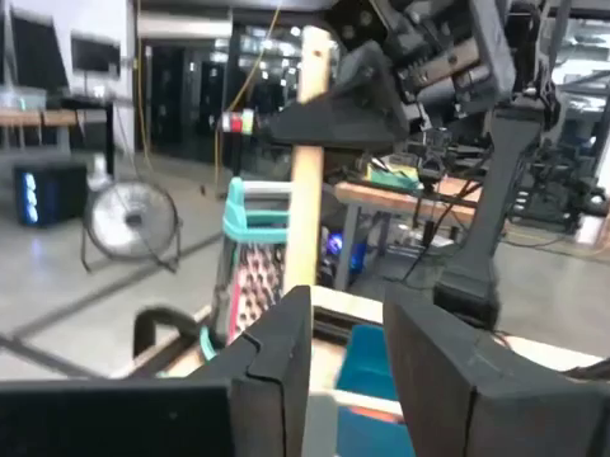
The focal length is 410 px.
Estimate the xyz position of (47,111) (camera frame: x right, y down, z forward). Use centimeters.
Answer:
(-202.5, -92.6, 326.5)

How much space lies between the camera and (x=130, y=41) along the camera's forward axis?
510.2 centimetres

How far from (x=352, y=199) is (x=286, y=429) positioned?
1.85m

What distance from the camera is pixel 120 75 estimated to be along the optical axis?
3.93 metres

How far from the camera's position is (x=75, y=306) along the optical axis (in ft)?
7.27

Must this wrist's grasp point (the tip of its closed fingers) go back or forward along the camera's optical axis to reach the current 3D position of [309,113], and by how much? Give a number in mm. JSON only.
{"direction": "forward", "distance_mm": 128}

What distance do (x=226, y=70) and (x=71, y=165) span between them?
7.800ft

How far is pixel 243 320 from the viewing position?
0.53 m

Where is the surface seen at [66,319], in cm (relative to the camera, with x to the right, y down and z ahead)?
(-120.6, 46.0, 209.1)

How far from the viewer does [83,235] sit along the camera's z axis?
3090 millimetres

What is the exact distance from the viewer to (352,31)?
266mm

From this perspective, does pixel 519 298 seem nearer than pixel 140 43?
Yes

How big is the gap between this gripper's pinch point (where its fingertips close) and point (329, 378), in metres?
0.50

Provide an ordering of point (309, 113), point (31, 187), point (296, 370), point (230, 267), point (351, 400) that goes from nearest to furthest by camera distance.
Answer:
point (296, 370), point (309, 113), point (351, 400), point (230, 267), point (31, 187)

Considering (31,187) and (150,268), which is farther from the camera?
(31,187)

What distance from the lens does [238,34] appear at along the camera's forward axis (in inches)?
190.36

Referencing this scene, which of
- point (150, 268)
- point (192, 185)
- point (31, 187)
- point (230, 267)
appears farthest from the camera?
point (192, 185)

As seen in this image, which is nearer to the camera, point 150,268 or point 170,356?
point 170,356

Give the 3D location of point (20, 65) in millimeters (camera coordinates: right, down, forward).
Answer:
(-2419, -1392, 3536)

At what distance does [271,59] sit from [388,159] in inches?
119.18

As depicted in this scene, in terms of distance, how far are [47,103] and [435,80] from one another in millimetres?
3816

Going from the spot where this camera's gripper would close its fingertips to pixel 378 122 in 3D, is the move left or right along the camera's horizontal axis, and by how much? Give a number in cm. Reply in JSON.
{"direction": "right", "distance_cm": 3.1}

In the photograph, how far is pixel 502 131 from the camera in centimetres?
56.6

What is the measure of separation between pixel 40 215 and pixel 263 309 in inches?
126.81

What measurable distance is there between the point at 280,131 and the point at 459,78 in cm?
10.1

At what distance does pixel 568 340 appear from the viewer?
7.769ft

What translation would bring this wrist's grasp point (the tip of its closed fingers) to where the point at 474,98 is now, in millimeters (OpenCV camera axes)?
(77, -89, 106)
